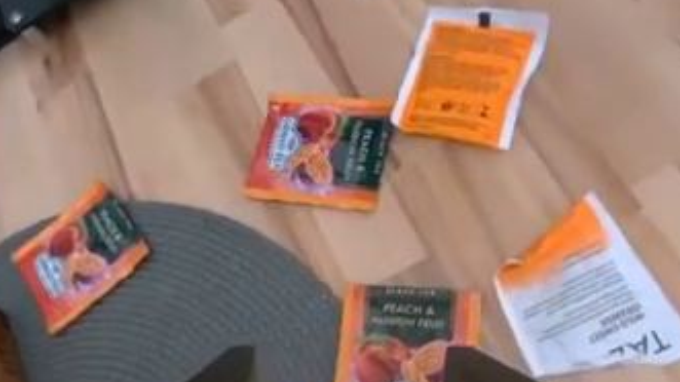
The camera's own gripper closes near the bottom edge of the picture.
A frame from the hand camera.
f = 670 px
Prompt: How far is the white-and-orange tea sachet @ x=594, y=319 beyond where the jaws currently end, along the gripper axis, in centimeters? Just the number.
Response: 16.9

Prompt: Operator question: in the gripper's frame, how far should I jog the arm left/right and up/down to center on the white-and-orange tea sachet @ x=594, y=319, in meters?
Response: right: 0.122, down: 0.071

